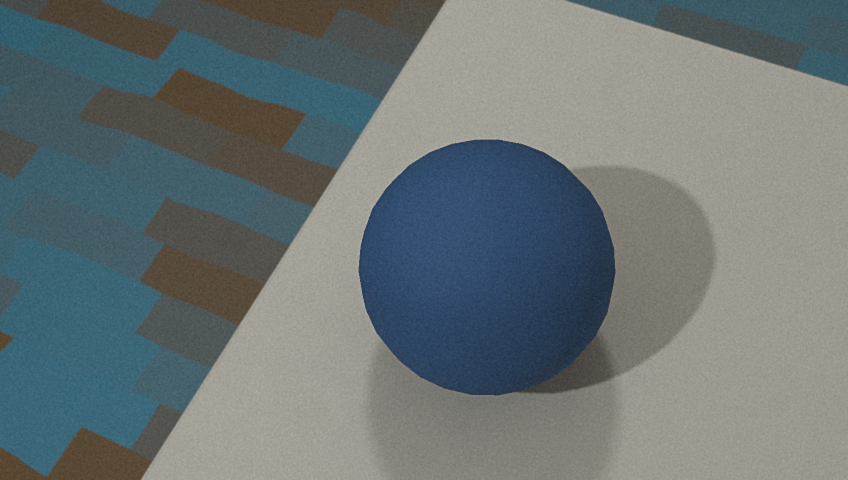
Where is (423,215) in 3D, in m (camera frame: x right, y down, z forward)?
(0.000, -0.006, 0.261)

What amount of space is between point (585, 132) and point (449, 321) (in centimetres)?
11.6

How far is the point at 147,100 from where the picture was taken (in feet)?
4.685

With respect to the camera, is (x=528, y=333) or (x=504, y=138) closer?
(x=528, y=333)

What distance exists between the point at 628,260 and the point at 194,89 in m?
1.183

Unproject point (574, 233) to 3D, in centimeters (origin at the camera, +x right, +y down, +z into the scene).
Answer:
(3.6, -0.2, 26.2)

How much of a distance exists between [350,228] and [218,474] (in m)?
0.085

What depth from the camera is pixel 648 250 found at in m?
0.326

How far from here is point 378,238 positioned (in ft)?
0.887

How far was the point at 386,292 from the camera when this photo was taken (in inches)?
10.51

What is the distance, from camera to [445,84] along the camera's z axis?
0.364m

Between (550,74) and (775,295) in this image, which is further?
(550,74)

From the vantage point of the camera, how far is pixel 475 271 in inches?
10.01

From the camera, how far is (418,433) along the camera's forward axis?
0.300 metres

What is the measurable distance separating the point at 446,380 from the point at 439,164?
0.054 metres

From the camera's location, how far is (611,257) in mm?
275

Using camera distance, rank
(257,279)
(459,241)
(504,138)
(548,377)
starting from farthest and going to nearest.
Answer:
(257,279) > (504,138) > (548,377) > (459,241)
